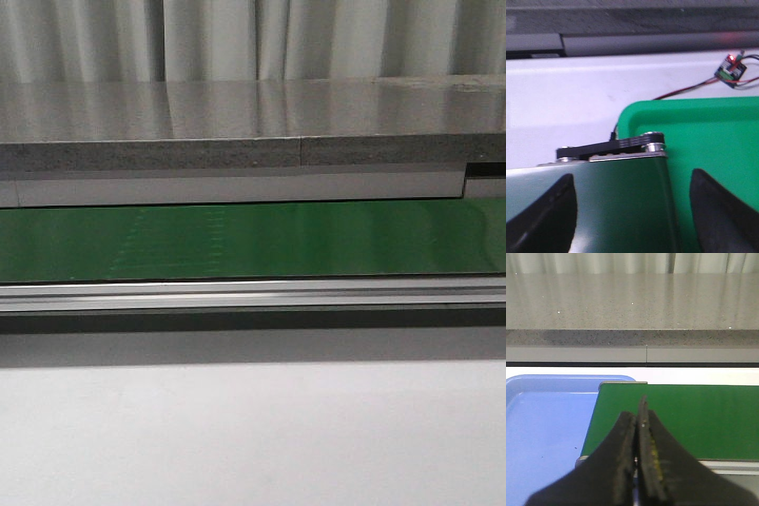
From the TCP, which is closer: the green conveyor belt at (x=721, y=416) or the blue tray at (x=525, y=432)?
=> the green conveyor belt
